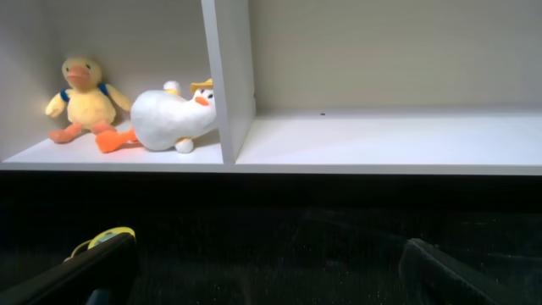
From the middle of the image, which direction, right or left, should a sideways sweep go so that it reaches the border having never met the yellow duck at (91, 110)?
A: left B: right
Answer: B: right
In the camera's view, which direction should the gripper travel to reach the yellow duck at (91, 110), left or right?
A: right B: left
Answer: B: left
